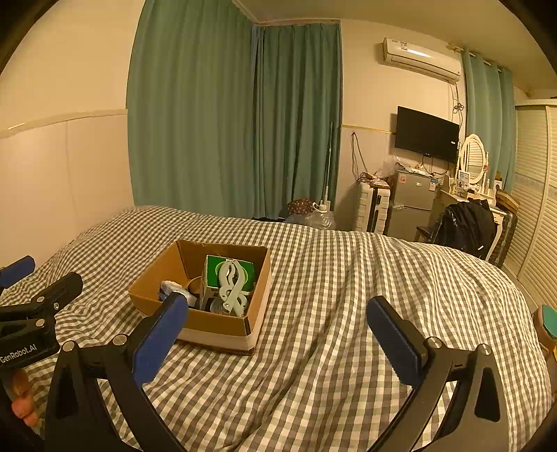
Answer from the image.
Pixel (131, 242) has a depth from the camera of 590mm.
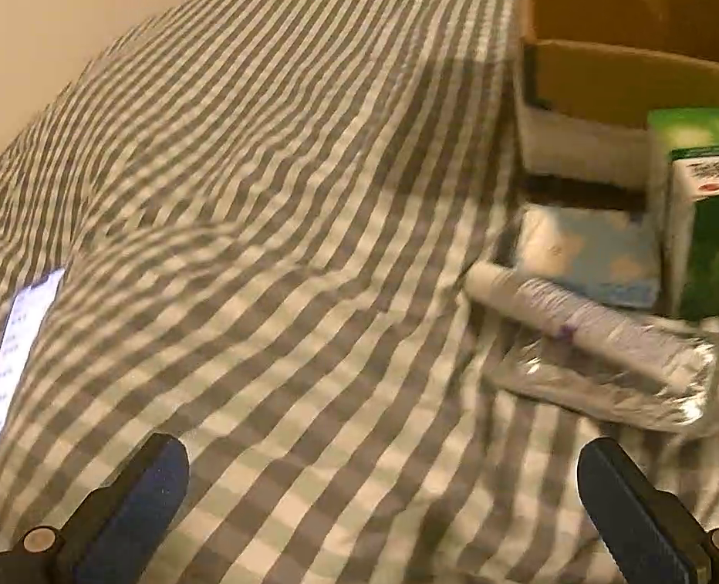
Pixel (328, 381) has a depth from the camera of 184mm.
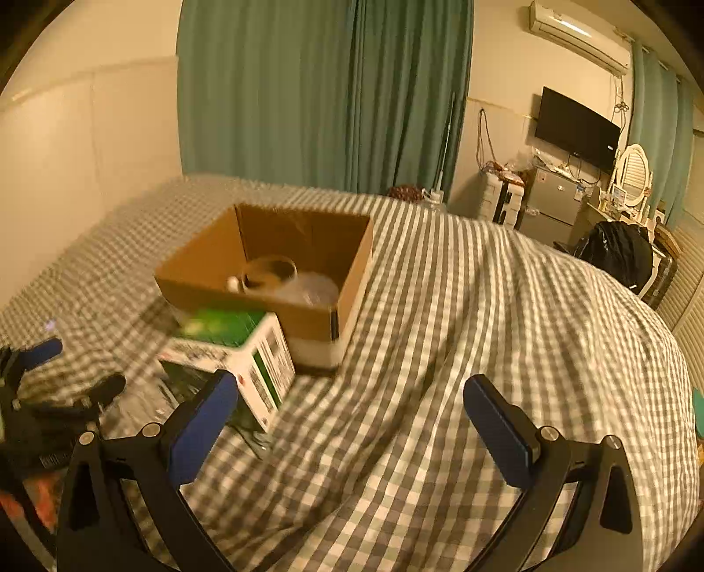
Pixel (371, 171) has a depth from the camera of 2188mm.
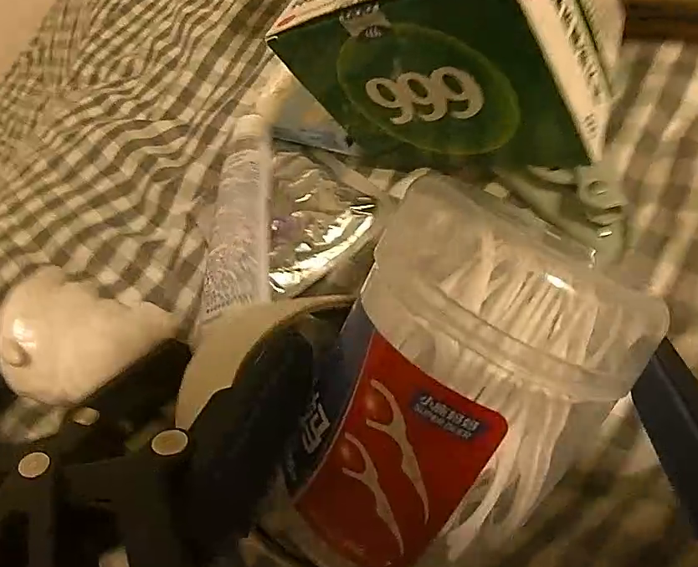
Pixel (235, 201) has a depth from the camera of 200mm.
